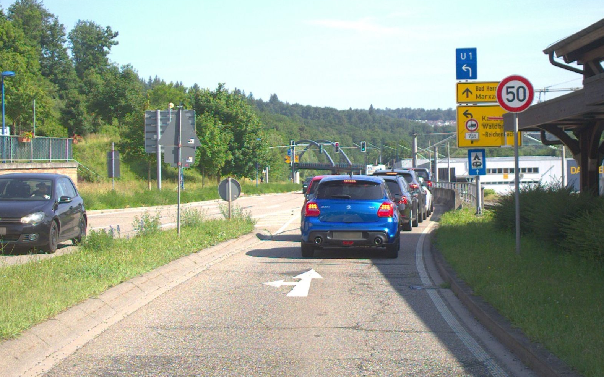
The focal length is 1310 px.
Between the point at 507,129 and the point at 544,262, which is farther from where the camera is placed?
the point at 507,129

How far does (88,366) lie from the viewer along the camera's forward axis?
382 inches

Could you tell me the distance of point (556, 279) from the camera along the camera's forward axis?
15869 mm

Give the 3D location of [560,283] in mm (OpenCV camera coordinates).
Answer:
(3000, 1094, 15264)

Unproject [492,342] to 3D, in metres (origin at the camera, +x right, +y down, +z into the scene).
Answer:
(1.66, 1.34, 11.45)

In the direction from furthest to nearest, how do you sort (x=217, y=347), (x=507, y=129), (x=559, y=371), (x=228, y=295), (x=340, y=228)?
(x=507, y=129)
(x=340, y=228)
(x=228, y=295)
(x=217, y=347)
(x=559, y=371)

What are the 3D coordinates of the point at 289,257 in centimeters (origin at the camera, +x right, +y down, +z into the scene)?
(-21, 118, 2252)

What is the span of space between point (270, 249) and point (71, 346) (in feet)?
45.8

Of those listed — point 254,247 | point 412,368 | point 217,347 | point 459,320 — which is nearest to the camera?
point 412,368

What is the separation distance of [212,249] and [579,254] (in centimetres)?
611

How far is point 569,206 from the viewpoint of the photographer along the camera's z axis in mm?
21536

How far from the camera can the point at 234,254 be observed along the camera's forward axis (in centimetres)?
2298

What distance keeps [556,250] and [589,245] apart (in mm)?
2727

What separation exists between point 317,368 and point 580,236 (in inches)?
364

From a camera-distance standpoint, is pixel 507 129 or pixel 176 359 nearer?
pixel 176 359

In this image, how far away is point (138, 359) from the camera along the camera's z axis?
10085mm

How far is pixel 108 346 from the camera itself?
10778 millimetres

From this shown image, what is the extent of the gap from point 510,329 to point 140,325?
3453 mm

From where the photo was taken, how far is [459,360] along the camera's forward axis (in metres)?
10.3

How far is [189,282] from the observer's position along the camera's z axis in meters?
17.1

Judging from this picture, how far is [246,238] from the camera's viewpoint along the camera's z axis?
26282 mm

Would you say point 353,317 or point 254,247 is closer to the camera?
point 353,317

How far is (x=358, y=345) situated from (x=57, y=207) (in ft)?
44.7
